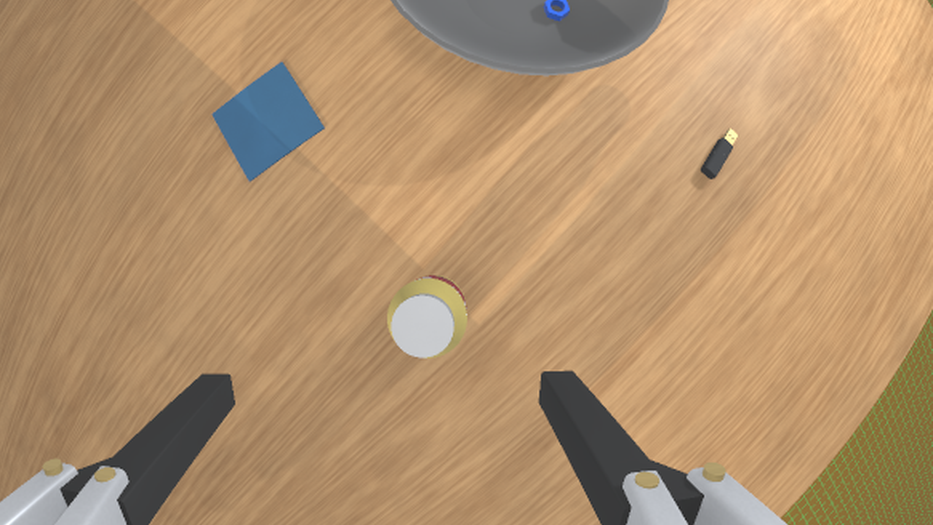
the plug lateral side relative to the gripper = right
lateral move to align with the tile = 99 mm to the left
the nut lateral offset from jaws = 112 mm to the right
the bottle left/right of gripper = right
end effector lateral offset to the spot at pixel (95, 239) = 271 mm to the left
